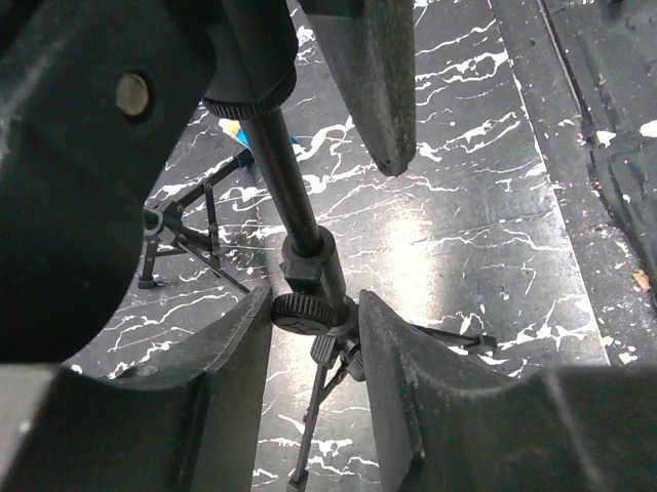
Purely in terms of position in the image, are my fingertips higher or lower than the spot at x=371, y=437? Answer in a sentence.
The fingertips are higher in the image.
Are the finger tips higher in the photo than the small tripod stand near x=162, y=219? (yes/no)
No.
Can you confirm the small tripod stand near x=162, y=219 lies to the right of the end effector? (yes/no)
no
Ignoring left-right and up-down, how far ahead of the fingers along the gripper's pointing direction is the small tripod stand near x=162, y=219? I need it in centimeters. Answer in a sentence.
Projected onto the approach axis, the distance from the fingertips to the small tripod stand near x=162, y=219 comes to 14.1 cm.
